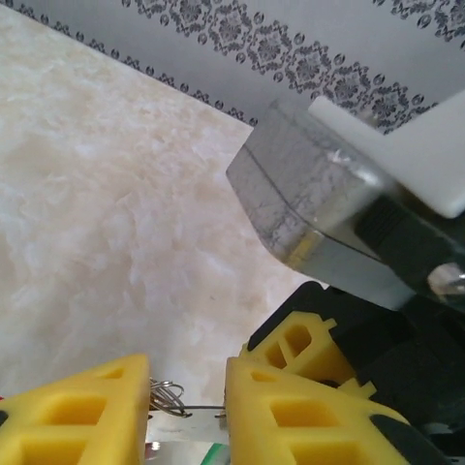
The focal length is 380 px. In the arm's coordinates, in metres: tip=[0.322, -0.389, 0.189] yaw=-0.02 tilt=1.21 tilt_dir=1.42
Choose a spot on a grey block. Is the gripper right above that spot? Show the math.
Grey block: at (308, 207)
Where the gripper would land: below the image
Offset right in the image ≈ 0.006 m
Offset up in the image ≈ 0.012 m
Image right, in the arm's axes = (cos(yaw), sin(yaw)) = (cos(-0.02), sin(-0.02)) = (1.000, -0.020)
Image up, in the arm's axes = (-sin(yaw), cos(yaw)) = (0.020, 1.000)
Move = offset right * image right + offset up * image up = 0.006 * (1.000, -0.020) + 0.012 * (0.020, 1.000) = (0.006, 0.012) m
New position = tip + move = (0.322, -0.389) + (0.006, 0.012) = (0.328, -0.377) m
Length of the move = sqrt(0.006^2 + 0.012^2) = 0.013 m
Lined up (within 0.02 m)? 0.013 < 0.02, so yes
